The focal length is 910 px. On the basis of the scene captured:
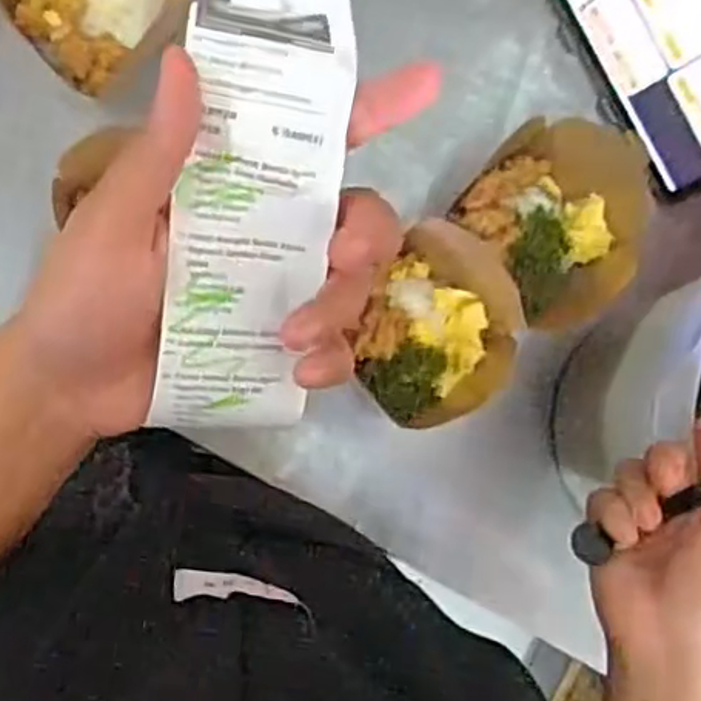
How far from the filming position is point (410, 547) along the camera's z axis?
2.278 feet

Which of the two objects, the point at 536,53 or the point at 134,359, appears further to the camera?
the point at 536,53

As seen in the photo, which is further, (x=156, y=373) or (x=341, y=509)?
(x=341, y=509)

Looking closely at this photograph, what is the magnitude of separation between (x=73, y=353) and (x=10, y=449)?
48 mm

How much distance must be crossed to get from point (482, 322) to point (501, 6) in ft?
0.923

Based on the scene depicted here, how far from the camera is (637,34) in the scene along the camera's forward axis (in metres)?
0.708

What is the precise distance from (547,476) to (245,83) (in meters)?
0.515

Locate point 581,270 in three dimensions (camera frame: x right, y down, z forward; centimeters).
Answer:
(16.9, -5.8, 69.2)

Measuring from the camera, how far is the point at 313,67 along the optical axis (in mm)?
295

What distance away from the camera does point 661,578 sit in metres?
0.436

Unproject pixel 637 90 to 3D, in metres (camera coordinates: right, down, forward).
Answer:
(0.215, -0.196, 0.719)

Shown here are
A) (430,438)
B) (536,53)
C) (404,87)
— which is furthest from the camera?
(536,53)

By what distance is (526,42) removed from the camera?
761 millimetres

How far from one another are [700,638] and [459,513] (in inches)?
11.53

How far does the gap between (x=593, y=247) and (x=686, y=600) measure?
0.319 m

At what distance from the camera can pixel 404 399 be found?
0.648m

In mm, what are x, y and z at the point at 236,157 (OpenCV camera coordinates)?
(-37, -61, 292)

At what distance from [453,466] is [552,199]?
209mm

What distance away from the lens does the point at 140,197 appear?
10.96 inches

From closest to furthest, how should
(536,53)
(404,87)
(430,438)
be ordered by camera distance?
(404,87)
(430,438)
(536,53)

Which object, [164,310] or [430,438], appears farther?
[430,438]

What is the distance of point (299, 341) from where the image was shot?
0.292 metres

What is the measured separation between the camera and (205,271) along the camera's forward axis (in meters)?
0.299
